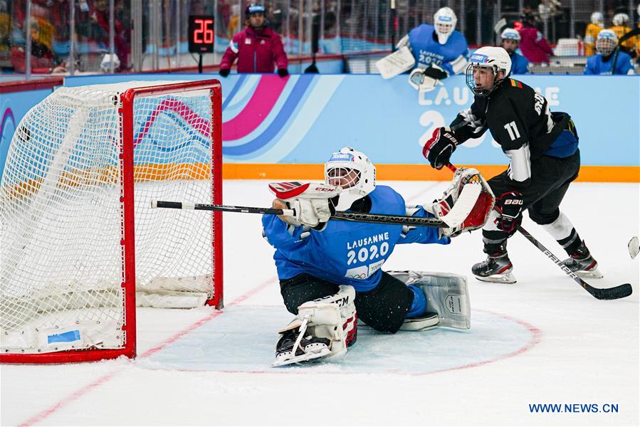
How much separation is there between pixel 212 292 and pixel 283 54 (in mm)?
9173

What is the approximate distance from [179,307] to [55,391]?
2.36 metres

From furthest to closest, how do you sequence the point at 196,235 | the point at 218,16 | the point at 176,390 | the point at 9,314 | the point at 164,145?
the point at 218,16 > the point at 164,145 > the point at 196,235 > the point at 9,314 > the point at 176,390

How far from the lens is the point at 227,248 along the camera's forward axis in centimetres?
1170

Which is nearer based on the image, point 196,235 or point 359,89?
point 196,235

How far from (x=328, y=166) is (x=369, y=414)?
4.32ft

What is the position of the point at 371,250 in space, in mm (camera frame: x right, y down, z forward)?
(184, 134, 7293)

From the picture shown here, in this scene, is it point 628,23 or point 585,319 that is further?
point 628,23

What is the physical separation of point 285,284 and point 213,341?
38 cm

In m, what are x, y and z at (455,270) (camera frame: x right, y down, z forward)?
(0.71, 0.30, 10.59)

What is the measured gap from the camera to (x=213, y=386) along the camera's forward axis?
641cm

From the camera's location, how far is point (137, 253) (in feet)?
29.3

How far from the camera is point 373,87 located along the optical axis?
1700 centimetres

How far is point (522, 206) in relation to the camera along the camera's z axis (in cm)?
921

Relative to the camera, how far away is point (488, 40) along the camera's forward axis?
85.0 ft

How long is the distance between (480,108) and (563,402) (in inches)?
142

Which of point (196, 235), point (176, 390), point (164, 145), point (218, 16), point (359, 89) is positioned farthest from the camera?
point (218, 16)

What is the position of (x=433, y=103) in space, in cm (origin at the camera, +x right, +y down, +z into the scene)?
(93, -91, 1678)

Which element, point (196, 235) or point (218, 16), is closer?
point (196, 235)

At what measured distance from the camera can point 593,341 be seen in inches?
300

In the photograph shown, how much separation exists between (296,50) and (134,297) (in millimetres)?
20947

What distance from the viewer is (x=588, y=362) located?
7027 mm

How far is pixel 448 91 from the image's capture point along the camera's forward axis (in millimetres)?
16703
